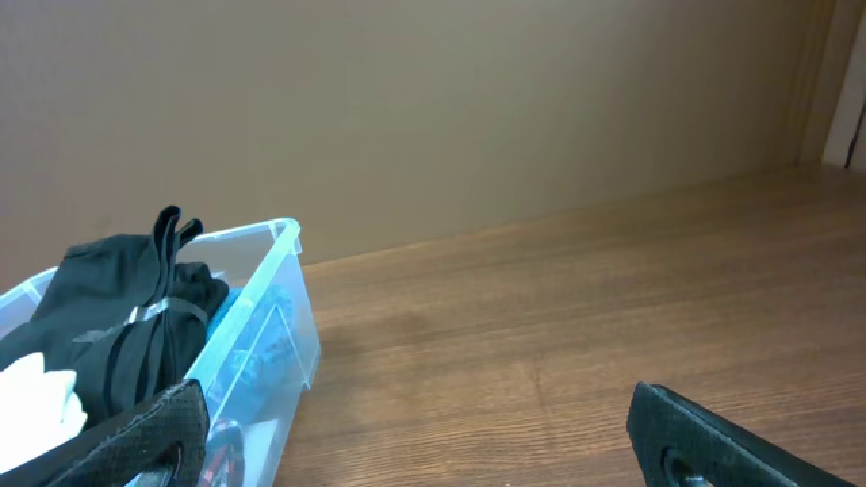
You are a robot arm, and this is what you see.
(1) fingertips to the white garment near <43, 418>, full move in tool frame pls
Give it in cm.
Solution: 20.7 cm to the left, 11.2 cm down and 9.9 cm forward.
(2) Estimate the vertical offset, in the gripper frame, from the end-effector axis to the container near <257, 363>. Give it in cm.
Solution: 13.5 cm down.
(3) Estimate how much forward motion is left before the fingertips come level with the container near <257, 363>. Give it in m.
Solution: About 0.173 m.
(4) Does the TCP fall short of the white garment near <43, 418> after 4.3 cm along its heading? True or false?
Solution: True.
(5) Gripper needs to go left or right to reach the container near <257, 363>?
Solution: Left.
